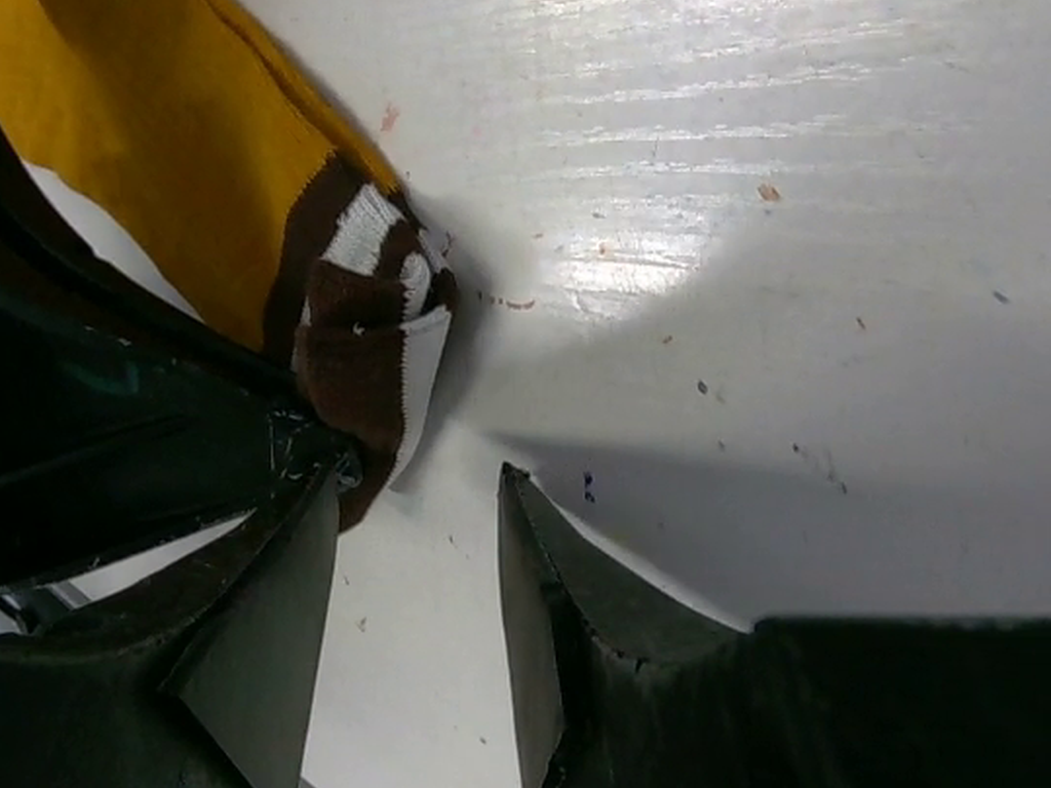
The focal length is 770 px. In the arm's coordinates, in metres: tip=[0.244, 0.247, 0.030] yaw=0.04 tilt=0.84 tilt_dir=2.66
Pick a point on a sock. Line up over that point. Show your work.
Sock: at (125, 75)
Going straight down, the gripper lands at: (482, 449)
Error right in the picture ~ -0.109 m
Error up in the picture ~ 0.067 m
Picture right, in the arm's axes = (cos(yaw), sin(yaw)) = (cos(0.04), sin(0.04)) = (0.999, 0.040)
Picture up, in the arm's axes = (-sin(yaw), cos(yaw)) = (-0.040, 0.999)
Move = error right * picture right + error up * picture up = -0.109 * (0.999, 0.040) + 0.067 * (-0.040, 0.999) = (-0.112, 0.063) m
Goal = tip + move = (0.244, 0.247) + (-0.112, 0.063) = (0.132, 0.310) m
Length of the move = sqrt((-0.112)**2 + 0.063**2) = 0.129 m
Lined up to begin with (within 0.02 m)? 0.129 >= 0.02, so no
